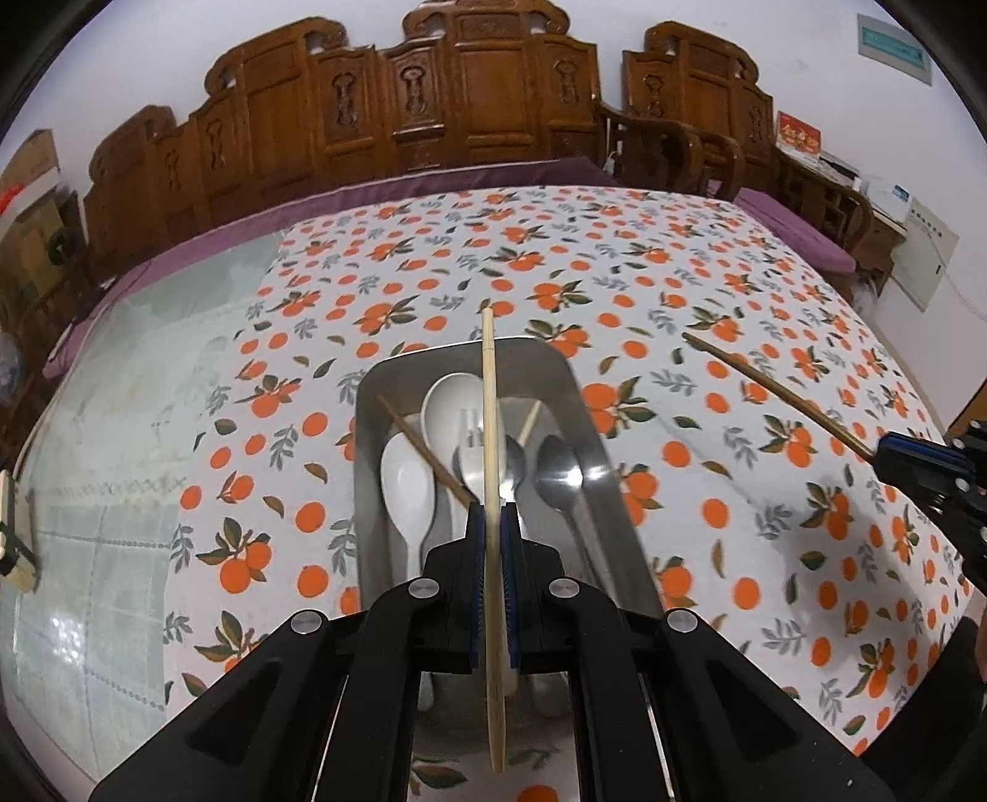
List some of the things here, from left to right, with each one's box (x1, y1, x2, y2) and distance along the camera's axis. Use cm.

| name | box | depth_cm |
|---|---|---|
| purple cushion | [43, 156, 619, 378] | 93.0 |
| metal tray | [354, 337, 661, 754] | 23.9 |
| white plastic spoon | [381, 433, 436, 712] | 21.0 |
| white plastic spoon | [421, 373, 483, 540] | 22.0 |
| metal fork | [456, 408, 485, 503] | 20.4 |
| metal spoon | [535, 434, 604, 589] | 22.5 |

